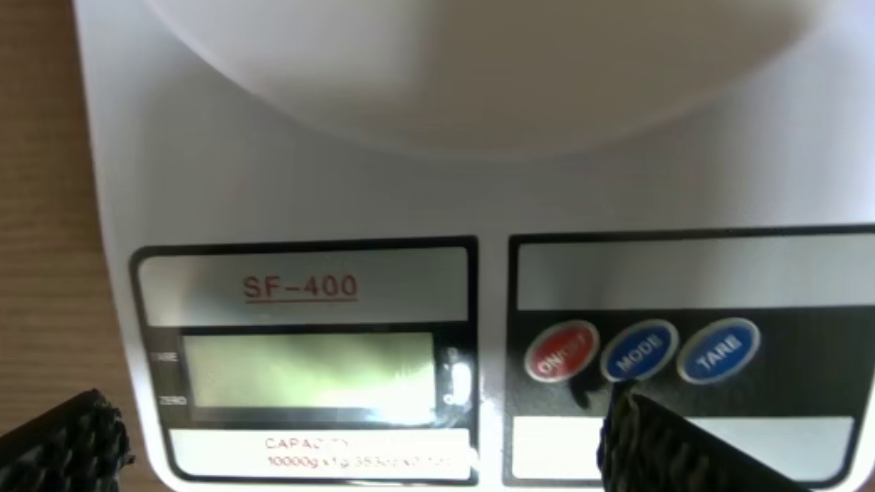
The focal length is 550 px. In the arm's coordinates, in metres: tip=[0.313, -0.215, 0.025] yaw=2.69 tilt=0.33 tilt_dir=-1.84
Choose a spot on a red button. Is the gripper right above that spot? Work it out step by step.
Red button: pixel (563, 350)
Where the gripper would land: (364, 392)
Gap right in the image: about 0.038 m
Gap up in the image: about 0.011 m
Image right, in the arm's axes = (cos(yaw), sin(yaw)) = (cos(2.69), sin(2.69)) = (-0.900, 0.436)
Image up, in the arm's axes = (-sin(yaw), cos(yaw)) = (-0.436, -0.900)
Move = gap right * image right + gap up * image up = 0.038 * (-0.900, 0.436) + 0.011 * (-0.436, -0.900) = (-0.039, 0.007) m
New position = tip + move = (0.313, -0.215) + (-0.039, 0.007) = (0.274, -0.208) m
Distance to move = sqrt((-0.039)^2 + 0.007^2) = 0.040 m
Lined up (within 0.02 m)? 0.040 >= 0.02, so no
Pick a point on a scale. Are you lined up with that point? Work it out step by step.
Scale: pixel (413, 254)
Where the gripper would land: (364, 392)
Gap right in the image: about 0.009 m
Gap up in the image: about 0.029 m
Image right, in the arm's axes = (cos(yaw), sin(yaw)) = (cos(2.69), sin(2.69)) = (-0.900, 0.436)
Image up, in the arm's axes = (-sin(yaw), cos(yaw)) = (-0.436, -0.900)
Move = gap right * image right + gap up * image up = 0.009 * (-0.900, 0.436) + 0.029 * (-0.436, -0.900) = (-0.021, -0.022) m
New position = tip + move = (0.313, -0.215) + (-0.021, -0.022) = (0.292, -0.237) m
Distance to move = sqrt((-0.021)^2 + (-0.022)^2) = 0.030 m
Lined up (within 0.02 m)? 0.030 >= 0.02, so no
